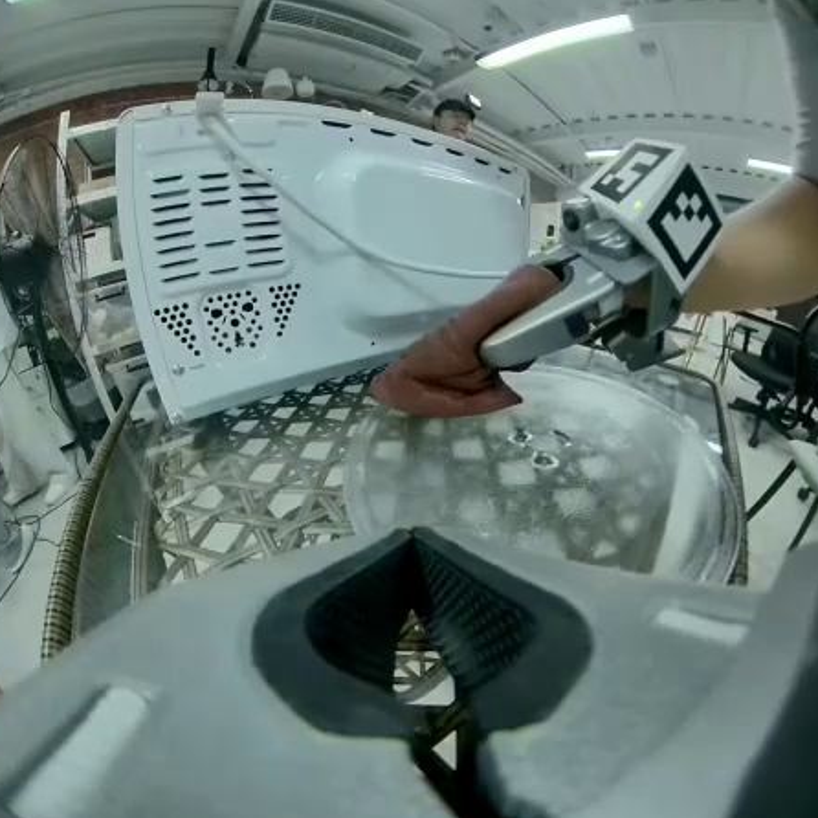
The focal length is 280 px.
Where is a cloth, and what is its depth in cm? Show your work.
Location: (441, 375)
Edge pixels: (452, 319), (513, 403)
Span in the image = √((513 - 452)² + (403 - 319)²) = 104 px
Physical span ≈ 7.7 cm
Distance = focal length × physical span / span in the image = 280 × 7.7 / 104 = 20.7 cm
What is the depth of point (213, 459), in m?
0.19
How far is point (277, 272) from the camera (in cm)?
19.6
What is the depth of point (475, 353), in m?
0.19
